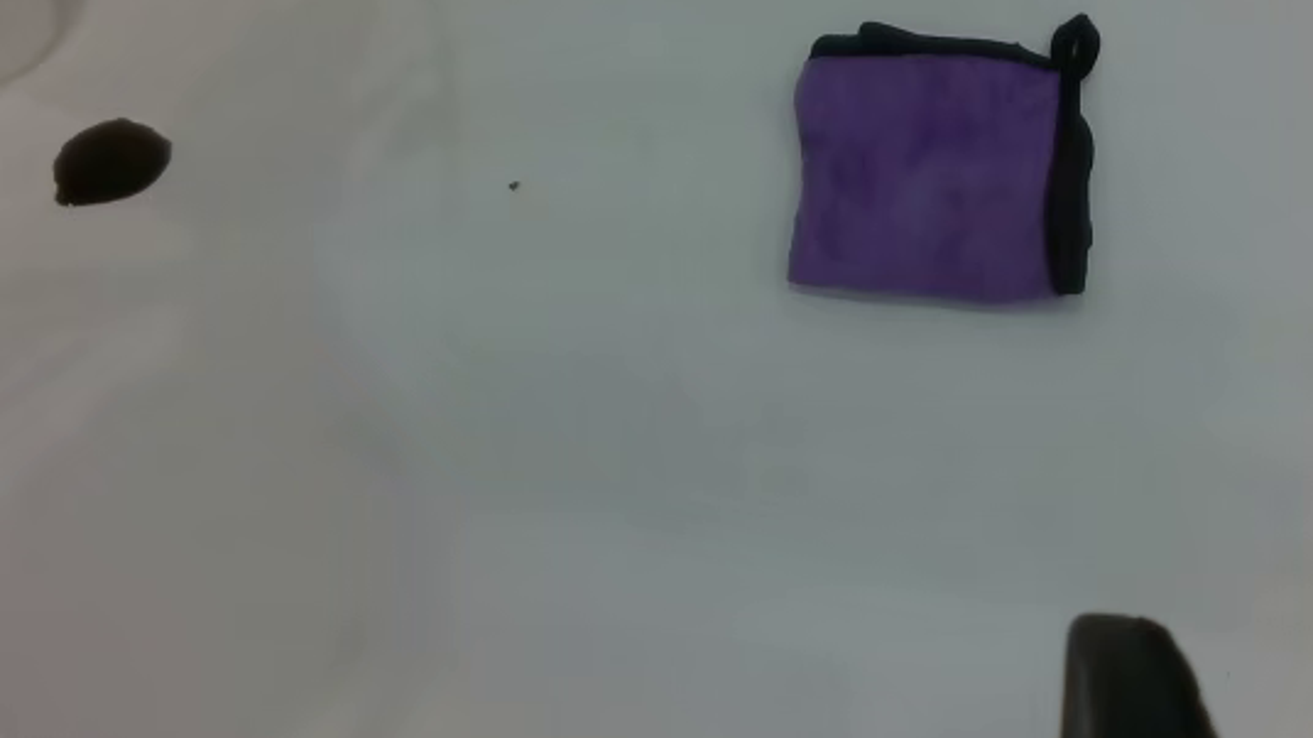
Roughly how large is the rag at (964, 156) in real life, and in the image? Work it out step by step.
Physical size ≈ 11.3 cm
Opposite edges: (799, 150), (1093, 161)
Size in the image = √((1093 − 799)² + (161 − 150)²) = 294 px
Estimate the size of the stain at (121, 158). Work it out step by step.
Physical size ≈ 4.7 cm
Opposite edges: (52, 170), (171, 151)
Size in the image = √((171 − 52)² + (170 − 151)²) = 121 px
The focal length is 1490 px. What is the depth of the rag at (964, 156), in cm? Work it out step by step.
Distance = focal length × physical size / size in the image = 1490 × 11.3 / 294 = 57.3 cm
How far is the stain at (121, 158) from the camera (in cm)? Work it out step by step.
Distance = focal length × physical size / size in the image = 1490 × 4.7 / 121 = 57.9 cm
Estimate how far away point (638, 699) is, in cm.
47.7
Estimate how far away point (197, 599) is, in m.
0.502
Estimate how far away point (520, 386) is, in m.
0.540
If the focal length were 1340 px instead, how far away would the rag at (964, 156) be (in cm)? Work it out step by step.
Distance = focal length × physical size / size in the image = 1340 × 11.3 / 294 = 51.5 cm
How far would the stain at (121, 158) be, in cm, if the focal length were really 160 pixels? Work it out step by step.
Distance = focal length × physical size / size in the image = 160 × 4.7 / 121 = 6.2 cm
